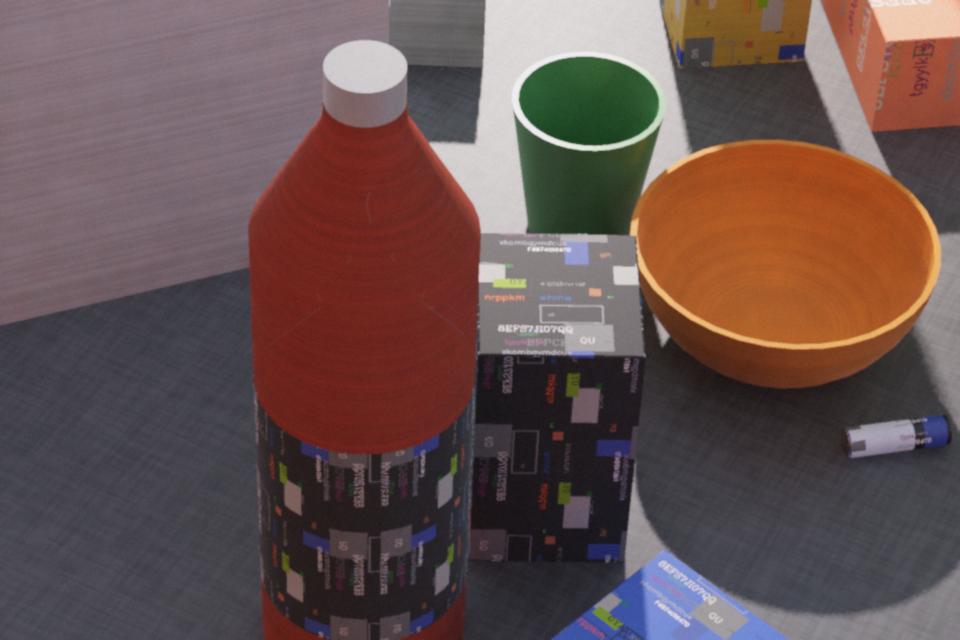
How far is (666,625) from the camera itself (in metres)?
1.109

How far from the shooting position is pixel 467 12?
144.0cm

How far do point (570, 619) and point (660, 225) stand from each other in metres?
0.226

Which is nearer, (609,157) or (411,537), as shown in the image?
(411,537)

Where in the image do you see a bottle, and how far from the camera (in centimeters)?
(364, 369), 101.5 centimeters

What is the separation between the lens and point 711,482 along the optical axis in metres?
1.254

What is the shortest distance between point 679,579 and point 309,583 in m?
0.153

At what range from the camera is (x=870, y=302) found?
1.325 meters

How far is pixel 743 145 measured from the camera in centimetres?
133.3

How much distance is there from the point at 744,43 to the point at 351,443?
50.3 centimetres

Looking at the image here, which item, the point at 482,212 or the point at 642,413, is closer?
the point at 642,413

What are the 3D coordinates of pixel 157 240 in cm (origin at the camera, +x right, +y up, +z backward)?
(-15.6, 3.8, -131.4)

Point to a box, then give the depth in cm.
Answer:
[555, 397], 114.2 cm

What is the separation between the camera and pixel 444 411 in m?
1.051

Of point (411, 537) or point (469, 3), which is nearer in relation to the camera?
point (411, 537)

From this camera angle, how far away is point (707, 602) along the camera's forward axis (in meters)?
1.118

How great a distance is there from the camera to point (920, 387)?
1303mm

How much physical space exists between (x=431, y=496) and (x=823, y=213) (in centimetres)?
35.0

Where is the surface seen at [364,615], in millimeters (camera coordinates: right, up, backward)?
(-47, -121, -1115)
